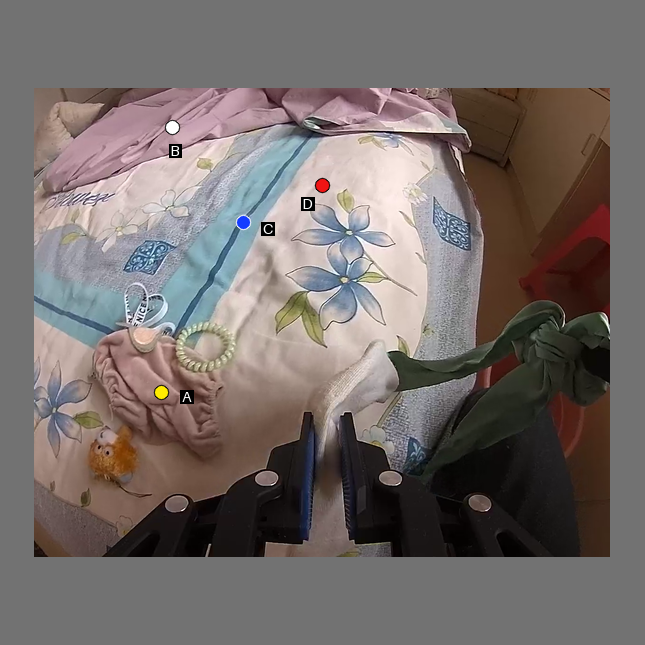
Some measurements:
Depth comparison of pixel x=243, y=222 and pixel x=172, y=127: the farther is pixel x=172, y=127.
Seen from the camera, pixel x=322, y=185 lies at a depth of 43.5 cm.
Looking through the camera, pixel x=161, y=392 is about 23.6 cm away.
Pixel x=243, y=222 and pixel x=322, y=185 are 14.1 cm apart.
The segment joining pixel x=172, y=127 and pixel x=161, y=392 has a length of 72.2 cm.
